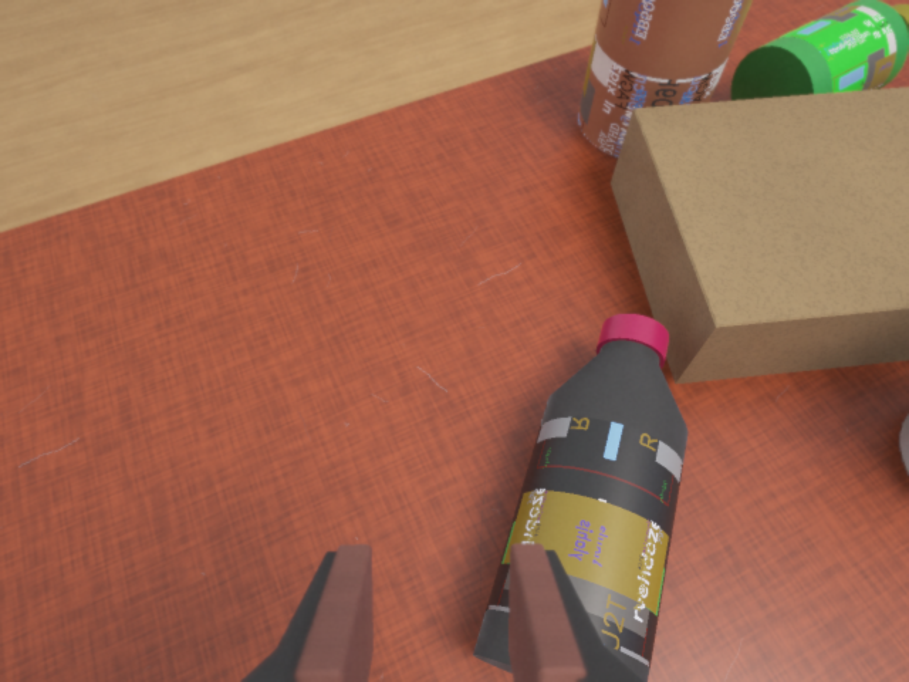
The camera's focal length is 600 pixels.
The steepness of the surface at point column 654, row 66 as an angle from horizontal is 90 degrees.
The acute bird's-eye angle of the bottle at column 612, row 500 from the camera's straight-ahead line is 20 degrees.
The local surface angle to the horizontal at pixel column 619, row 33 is 90 degrees.
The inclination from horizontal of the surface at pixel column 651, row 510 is 33 degrees.
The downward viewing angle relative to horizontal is 60 degrees.
